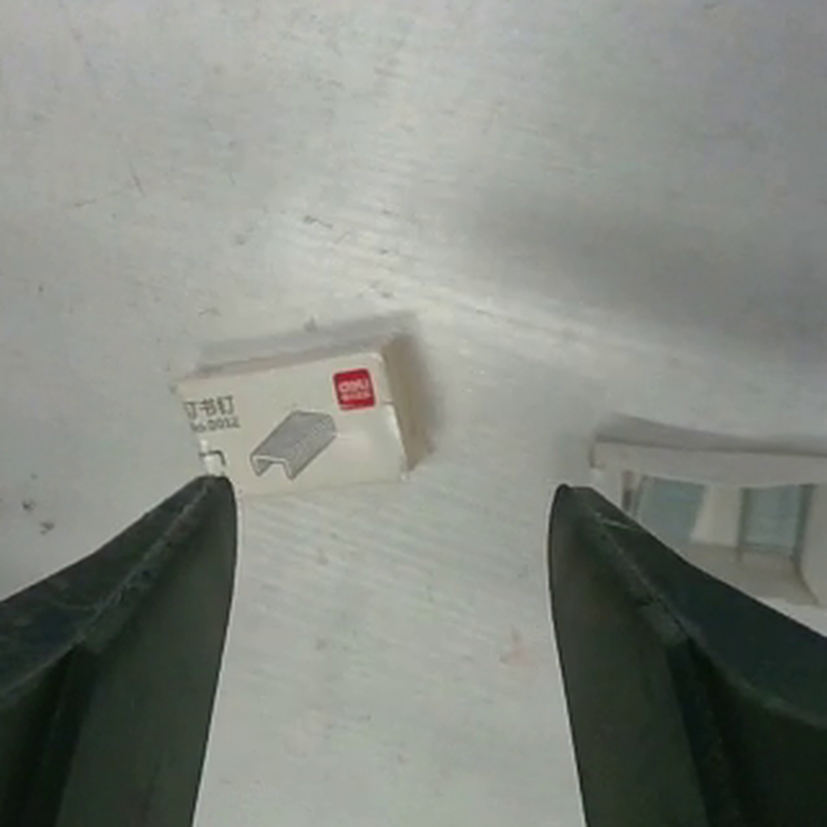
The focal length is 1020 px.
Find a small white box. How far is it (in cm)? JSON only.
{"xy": [320, 410], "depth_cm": 22.2}
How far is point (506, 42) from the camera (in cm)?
20.0
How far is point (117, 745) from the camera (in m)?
0.087
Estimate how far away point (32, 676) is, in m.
0.074
